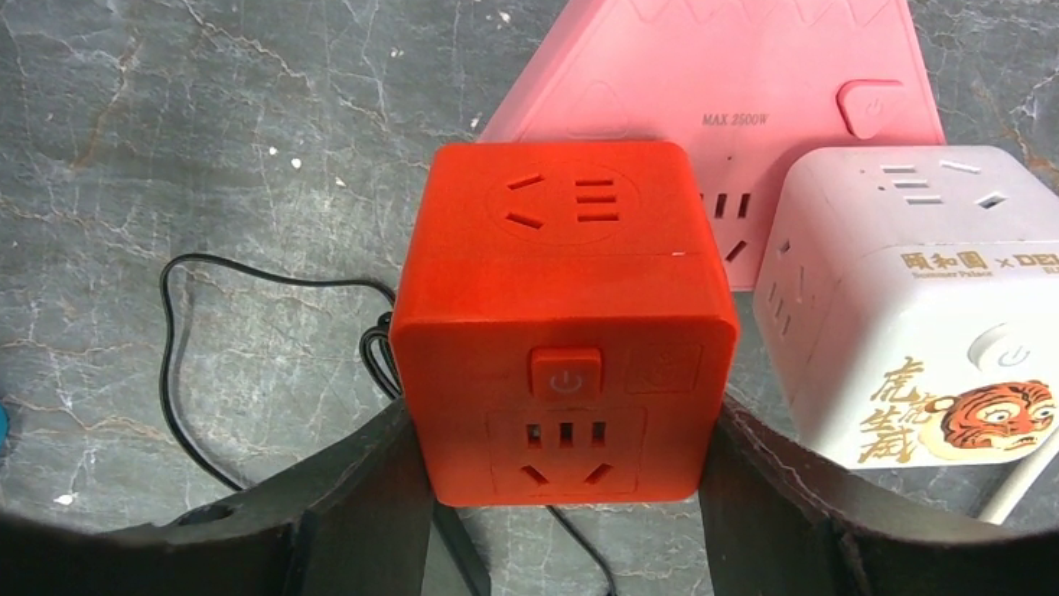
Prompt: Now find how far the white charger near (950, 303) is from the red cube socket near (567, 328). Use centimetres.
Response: Around 6.6 cm.

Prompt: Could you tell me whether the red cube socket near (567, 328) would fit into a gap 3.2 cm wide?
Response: No.

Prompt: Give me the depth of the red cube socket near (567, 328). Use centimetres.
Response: Around 9.8 cm.

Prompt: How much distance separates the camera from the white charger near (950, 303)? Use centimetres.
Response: Around 10.7 cm.

